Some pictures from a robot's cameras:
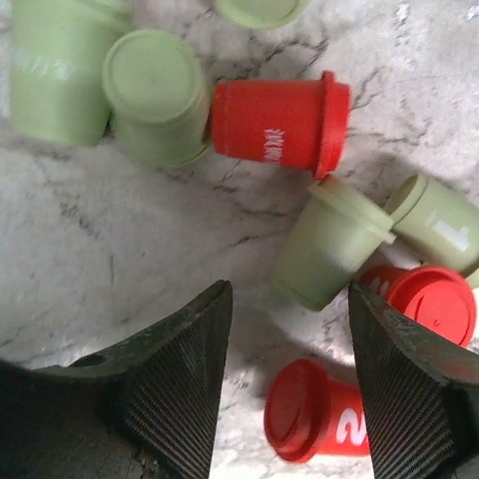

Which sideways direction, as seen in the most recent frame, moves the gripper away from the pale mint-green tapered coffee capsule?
Left.
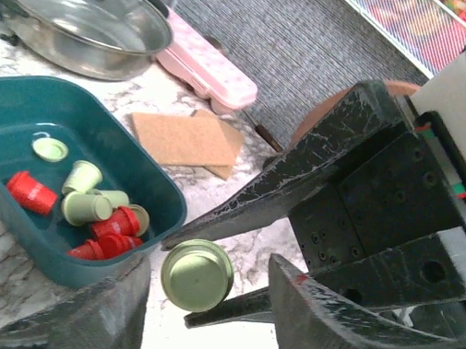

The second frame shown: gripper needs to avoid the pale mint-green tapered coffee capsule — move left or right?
Right.
